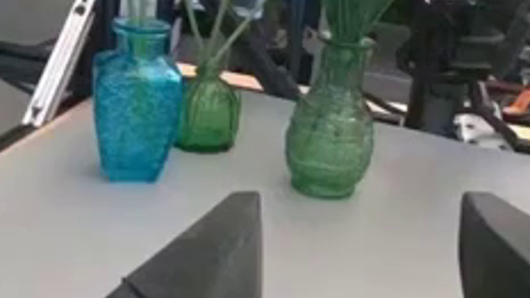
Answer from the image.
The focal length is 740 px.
Does the blue vase located at x=139, y=105 measure less than 1.1 inches in width?
A) Yes
B) No
Answer:
B) No
Considering the location of the blue vase located at x=139, y=105, what displacement along the camera's left/right, up/down and forward/back would the smaller green vase located at x=208, y=110 need to reach it?
A) right by 1.6 inches, up by 0.2 inches and back by 4.2 inches
B) left by 1.6 inches, up by 0.2 inches and back by 4.2 inches
Answer:
B) left by 1.6 inches, up by 0.2 inches and back by 4.2 inches
